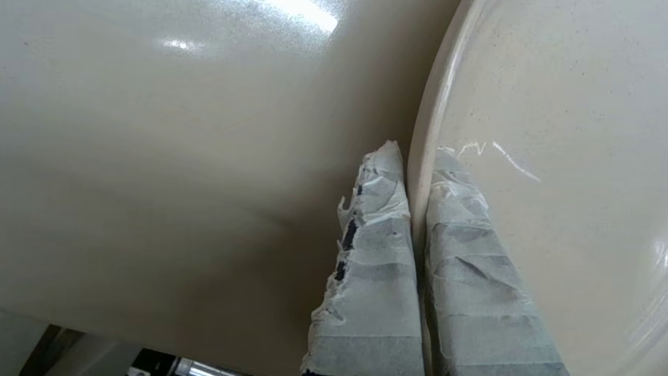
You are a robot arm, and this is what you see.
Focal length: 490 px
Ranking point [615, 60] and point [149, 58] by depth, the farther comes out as point [615, 60].
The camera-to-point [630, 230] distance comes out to 7.1 in.
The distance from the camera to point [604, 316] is 7.1 in.
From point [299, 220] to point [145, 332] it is 2.1 in.
